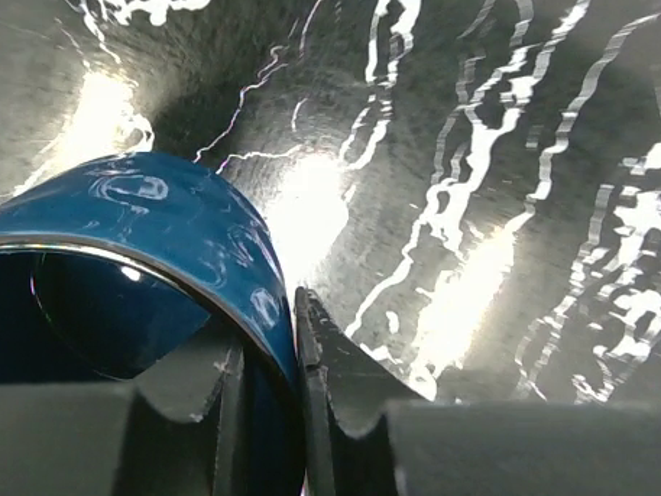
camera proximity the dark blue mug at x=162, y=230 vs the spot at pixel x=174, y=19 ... The dark blue mug at x=162, y=230
